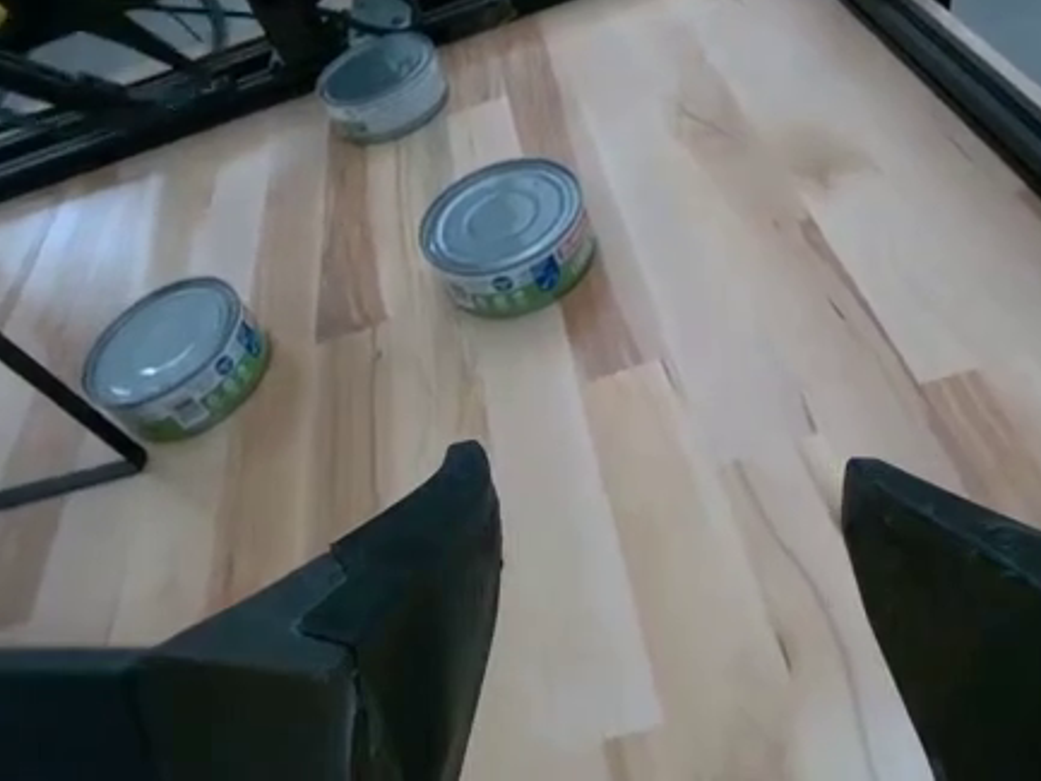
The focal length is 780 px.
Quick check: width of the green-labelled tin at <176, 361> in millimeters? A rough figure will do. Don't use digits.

Seventy-nine millimetres.

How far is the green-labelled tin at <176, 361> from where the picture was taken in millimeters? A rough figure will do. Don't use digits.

Three hundred eighty-two millimetres.

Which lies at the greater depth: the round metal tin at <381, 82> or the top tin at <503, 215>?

The round metal tin.

